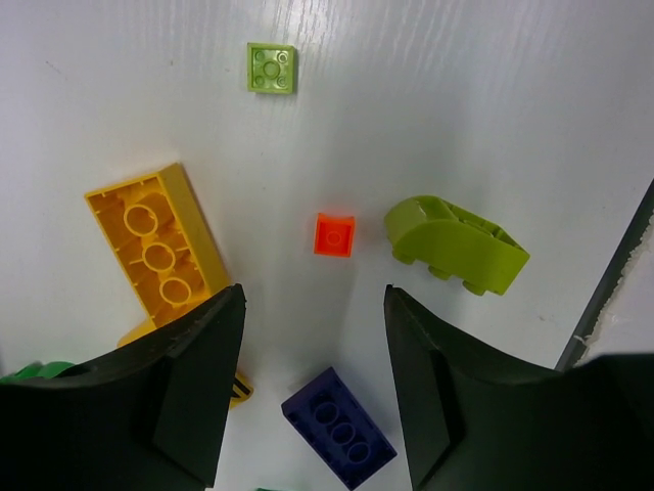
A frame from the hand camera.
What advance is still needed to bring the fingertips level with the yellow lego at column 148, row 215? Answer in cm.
2.7 cm.
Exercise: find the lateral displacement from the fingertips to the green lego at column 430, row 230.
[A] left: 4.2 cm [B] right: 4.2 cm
B
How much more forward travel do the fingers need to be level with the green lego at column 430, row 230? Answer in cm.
1.4 cm.
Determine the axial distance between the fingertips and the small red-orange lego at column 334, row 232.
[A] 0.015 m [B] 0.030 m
B
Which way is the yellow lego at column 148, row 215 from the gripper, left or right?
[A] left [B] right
A
